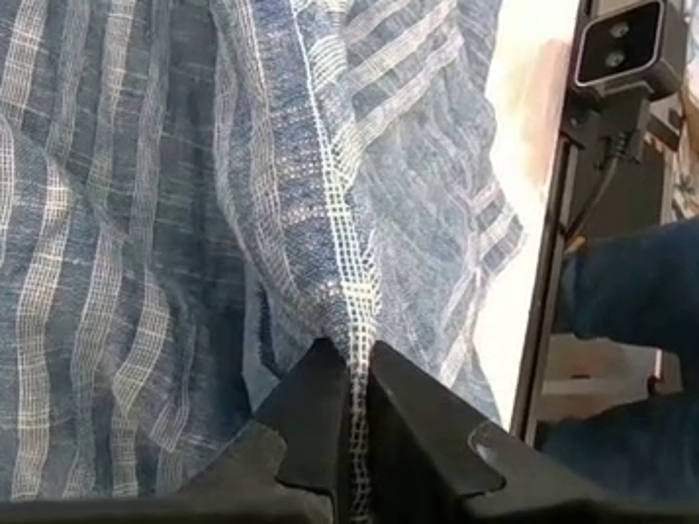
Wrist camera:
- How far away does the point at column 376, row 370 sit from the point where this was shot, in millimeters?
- 92 millimeters.
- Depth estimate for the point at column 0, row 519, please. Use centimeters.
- 3.3 centimeters.
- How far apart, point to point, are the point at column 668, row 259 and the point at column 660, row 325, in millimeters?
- 86 millimeters.
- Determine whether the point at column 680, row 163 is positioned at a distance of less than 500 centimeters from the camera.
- Yes.
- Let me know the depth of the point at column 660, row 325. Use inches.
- 33.2 inches.
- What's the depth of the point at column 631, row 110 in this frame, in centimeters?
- 33.7 centimeters.
